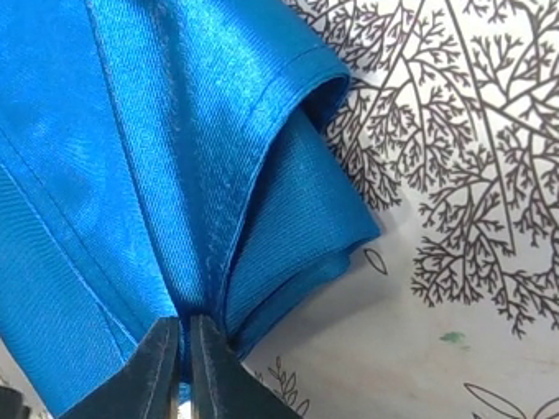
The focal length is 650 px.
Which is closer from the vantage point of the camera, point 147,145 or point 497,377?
point 497,377

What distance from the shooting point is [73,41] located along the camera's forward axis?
0.151m

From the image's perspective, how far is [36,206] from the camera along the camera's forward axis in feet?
0.583

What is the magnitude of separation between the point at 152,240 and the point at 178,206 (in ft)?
0.048

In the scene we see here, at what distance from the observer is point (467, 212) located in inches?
4.09

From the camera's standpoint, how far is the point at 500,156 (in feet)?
0.323

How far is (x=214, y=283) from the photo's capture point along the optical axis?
0.423ft

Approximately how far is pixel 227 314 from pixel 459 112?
58 millimetres

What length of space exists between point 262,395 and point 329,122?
0.049m

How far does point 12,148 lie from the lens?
0.178 meters

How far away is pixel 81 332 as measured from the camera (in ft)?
0.611

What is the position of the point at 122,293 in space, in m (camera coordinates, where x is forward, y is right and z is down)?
(0.157, -0.039, 0.021)

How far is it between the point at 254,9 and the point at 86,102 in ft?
0.199

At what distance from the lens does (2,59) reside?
0.170 meters

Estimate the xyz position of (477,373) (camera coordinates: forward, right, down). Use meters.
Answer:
(0.109, 0.032, 0.027)

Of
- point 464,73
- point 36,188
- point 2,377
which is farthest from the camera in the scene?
point 2,377

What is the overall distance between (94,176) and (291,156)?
2.59 inches

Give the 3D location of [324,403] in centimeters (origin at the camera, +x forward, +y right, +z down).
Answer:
(13.3, 0.9, 4.0)

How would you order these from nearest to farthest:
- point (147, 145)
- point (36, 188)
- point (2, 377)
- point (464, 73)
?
point (464, 73) < point (147, 145) < point (36, 188) < point (2, 377)

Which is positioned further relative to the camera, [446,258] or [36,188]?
[36,188]

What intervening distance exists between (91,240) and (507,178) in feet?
0.338

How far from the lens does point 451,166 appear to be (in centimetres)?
10.4

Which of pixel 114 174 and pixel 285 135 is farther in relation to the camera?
pixel 114 174
